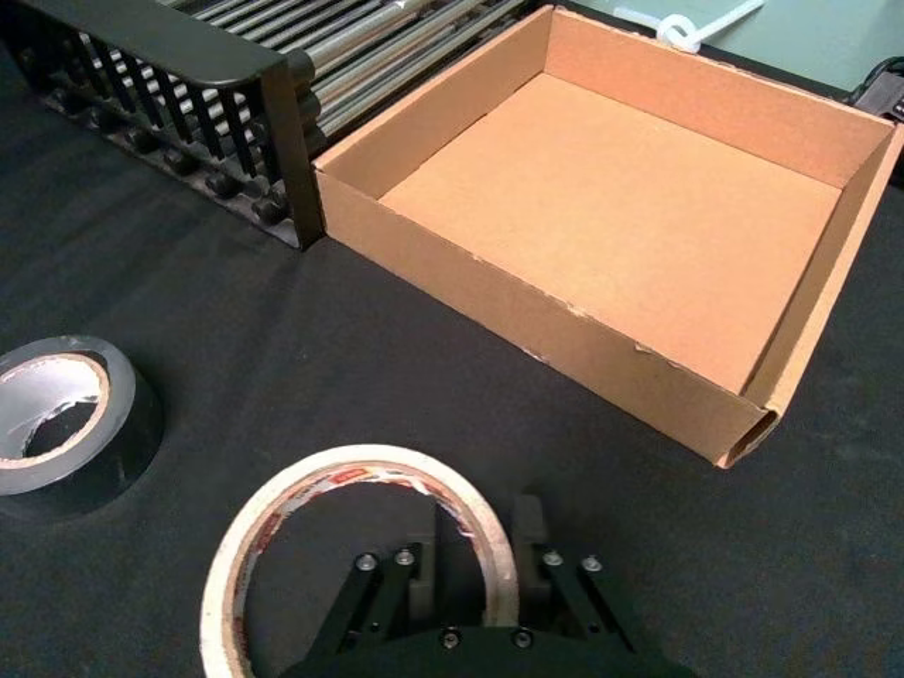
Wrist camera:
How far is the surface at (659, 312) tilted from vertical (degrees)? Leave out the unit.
90
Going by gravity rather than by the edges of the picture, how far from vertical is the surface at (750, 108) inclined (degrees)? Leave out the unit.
3
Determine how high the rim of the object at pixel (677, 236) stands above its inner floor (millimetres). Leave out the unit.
38
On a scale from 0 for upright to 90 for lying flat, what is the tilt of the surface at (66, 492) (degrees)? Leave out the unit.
1
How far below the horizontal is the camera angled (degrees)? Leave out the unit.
53
